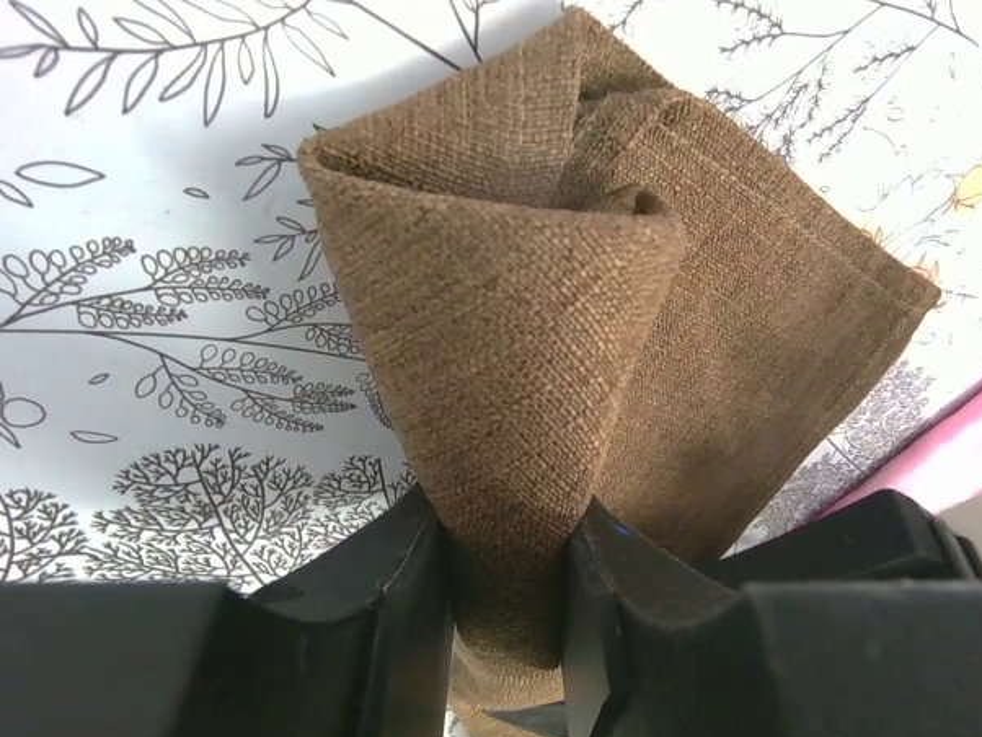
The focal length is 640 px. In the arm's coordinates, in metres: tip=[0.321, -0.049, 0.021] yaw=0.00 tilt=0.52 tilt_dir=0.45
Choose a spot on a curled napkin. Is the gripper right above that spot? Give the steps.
Curled napkin: pixel (604, 300)
Going straight down, the gripper lands at: (492, 459)
Error right in the picture ~ 0.002 m
Error up in the picture ~ 0.060 m
Picture right, in the arm's axes = (cos(yaw), sin(yaw)) = (cos(0.00), sin(0.00)) = (1.000, 0.000)
Picture up, in the arm's axes = (-sin(yaw), cos(yaw)) = (0.000, 1.000)
Move = error right * picture right + error up * picture up = 0.002 * (1.000, 0.000) + 0.060 * (0.000, 1.000) = (0.002, 0.060) m
Goal = tip + move = (0.321, -0.049) + (0.002, 0.060) = (0.323, 0.011) m
Distance to move = sqrt(0.002**2 + 0.060**2) = 0.060 m
Lined up (within 0.02 m)? 0.060 >= 0.02, so no
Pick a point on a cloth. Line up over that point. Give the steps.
Cloth: pixel (976, 449)
Going straight down, the gripper lands at: (492, 459)
Error right in the picture ~ 0.235 m
Error up in the picture ~ -0.086 m
Picture right, in the arm's axes = (cos(yaw), sin(yaw)) = (cos(0.00), sin(0.00)) = (1.000, 0.000)
Picture up, in the arm's axes = (-sin(yaw), cos(yaw)) = (0.000, 1.000)
Move = error right * picture right + error up * picture up = 0.235 * (1.000, 0.000) + (-0.086) * (0.000, 1.000) = (0.235, -0.086) m
Goal = tip + move = (0.321, -0.049) + (0.235, -0.086) = (0.556, -0.135) m
Distance to move = sqrt(0.235**2 + (-0.086)**2) = 0.250 m
Lined up before moving (within 0.02 m)? 0.250 >= 0.02, so no
